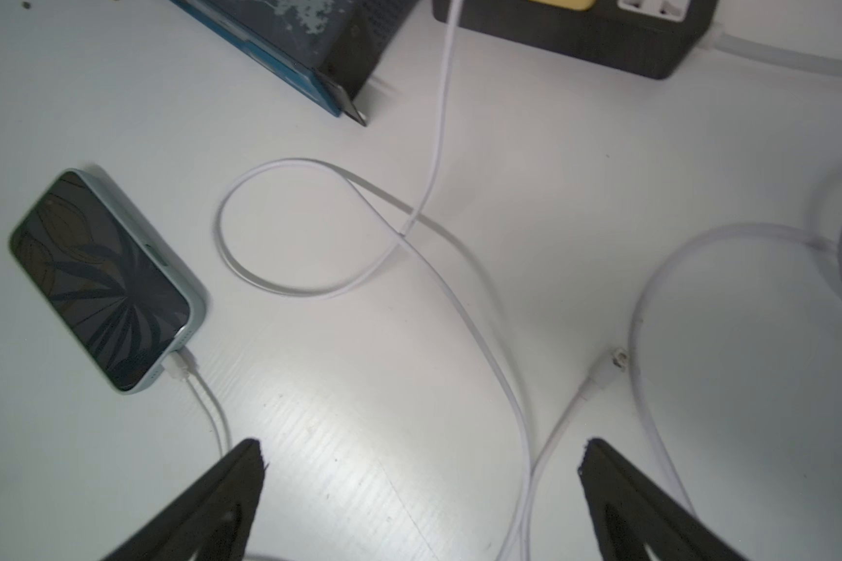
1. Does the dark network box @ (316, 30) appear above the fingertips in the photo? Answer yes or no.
Yes.
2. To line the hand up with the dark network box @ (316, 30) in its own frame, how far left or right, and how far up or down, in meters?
The gripper should go 0.060 m to the left and 0.117 m up.
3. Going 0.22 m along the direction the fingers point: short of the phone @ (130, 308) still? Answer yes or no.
no
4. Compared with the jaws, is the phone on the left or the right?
left
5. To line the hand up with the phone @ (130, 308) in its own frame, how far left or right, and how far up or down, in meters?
To line the gripper up with the phone @ (130, 308) in its own frame, it should move 0.191 m to the left and 0.030 m down.
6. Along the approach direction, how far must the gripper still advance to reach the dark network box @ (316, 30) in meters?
About 0.157 m.
